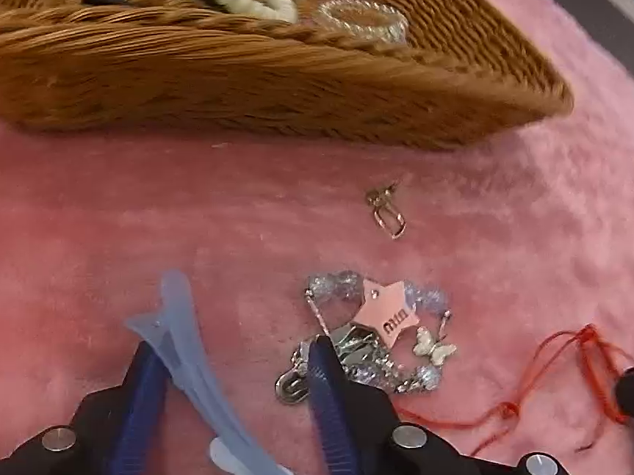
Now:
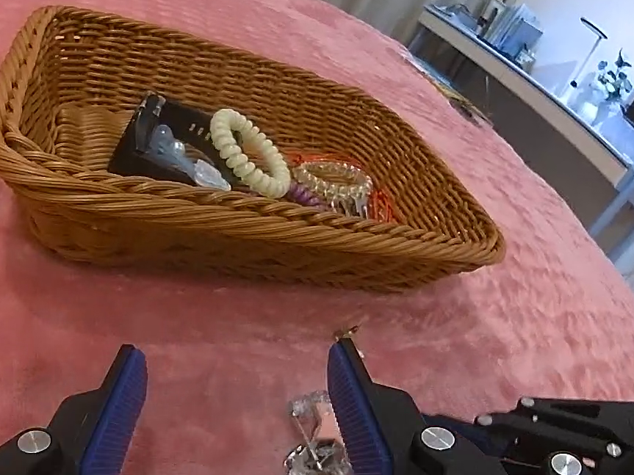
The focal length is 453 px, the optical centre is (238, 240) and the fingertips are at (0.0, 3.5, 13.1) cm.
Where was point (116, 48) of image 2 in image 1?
out of view
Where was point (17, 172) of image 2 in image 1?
out of view
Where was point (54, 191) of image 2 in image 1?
out of view
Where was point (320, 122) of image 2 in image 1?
out of view
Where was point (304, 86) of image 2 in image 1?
out of view
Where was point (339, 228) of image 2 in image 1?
[349, 50]
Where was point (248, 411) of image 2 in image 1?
[246, 291]
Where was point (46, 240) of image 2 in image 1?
[10, 111]
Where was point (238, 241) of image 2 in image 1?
[228, 76]
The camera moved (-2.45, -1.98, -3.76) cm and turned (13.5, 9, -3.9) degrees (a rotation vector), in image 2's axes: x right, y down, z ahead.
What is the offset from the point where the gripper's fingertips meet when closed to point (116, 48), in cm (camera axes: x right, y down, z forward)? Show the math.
In image 1: out of view, so can't triangulate
Estimated depth ≈ 26.7 cm
Right of the camera ≈ -7.9 cm
Down from the camera ≈ -12.5 cm
Offset = (right, down, depth) - fingertips = (-7.9, -12.5, 26.7) - (0.0, 3.5, 13.1) = (-7.9, -16.0, 13.6) cm
Between the fingers? no
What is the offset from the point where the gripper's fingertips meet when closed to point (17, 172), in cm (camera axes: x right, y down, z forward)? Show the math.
In image 1: out of view, so can't triangulate
Estimated depth ≈ 12.4 cm
Right of the camera ≈ -6.7 cm
Down from the camera ≈ -2.1 cm
Offset = (right, down, depth) - fingertips = (-6.7, -2.1, 12.4) - (0.0, 3.5, 13.1) = (-6.7, -5.6, -0.7) cm
Between the fingers? no
